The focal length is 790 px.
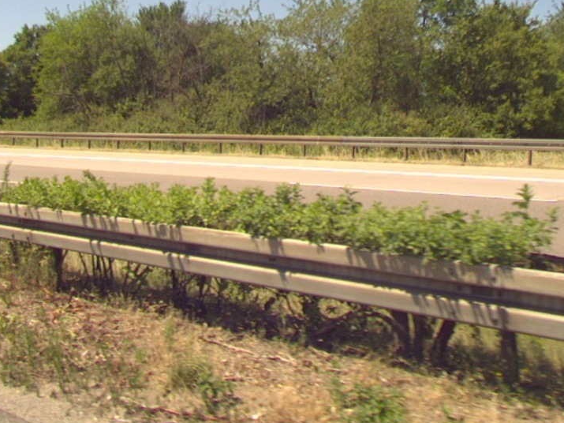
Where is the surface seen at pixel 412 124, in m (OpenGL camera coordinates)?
(6.42, 4.24, -39.18)

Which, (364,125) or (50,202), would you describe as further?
(364,125)

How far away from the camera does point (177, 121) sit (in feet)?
144

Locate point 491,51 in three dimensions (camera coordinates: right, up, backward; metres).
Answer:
(12.52, 9.29, -47.01)

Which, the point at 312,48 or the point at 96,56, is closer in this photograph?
the point at 312,48

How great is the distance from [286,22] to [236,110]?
16.5 feet

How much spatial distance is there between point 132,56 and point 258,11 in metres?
11.0

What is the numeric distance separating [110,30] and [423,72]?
853 inches

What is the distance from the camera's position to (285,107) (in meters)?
41.7

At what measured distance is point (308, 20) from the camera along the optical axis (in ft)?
146

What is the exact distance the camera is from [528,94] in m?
46.0

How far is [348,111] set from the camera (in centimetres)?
3931

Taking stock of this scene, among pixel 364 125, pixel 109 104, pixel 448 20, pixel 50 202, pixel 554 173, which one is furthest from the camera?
pixel 109 104

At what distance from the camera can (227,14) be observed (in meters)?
40.6

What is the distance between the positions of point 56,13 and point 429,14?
27490mm

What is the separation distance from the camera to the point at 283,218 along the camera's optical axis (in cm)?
1205

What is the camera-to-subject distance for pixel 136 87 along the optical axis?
158 ft

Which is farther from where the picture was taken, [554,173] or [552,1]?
[552,1]

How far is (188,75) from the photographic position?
5011 cm

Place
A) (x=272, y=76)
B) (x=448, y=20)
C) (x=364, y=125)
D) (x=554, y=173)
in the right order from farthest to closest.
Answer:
(x=448, y=20) > (x=272, y=76) > (x=364, y=125) > (x=554, y=173)

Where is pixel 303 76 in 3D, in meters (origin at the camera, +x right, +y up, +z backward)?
(1.09, 6.81, -40.57)

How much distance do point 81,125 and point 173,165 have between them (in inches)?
898

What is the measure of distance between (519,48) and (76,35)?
28804mm
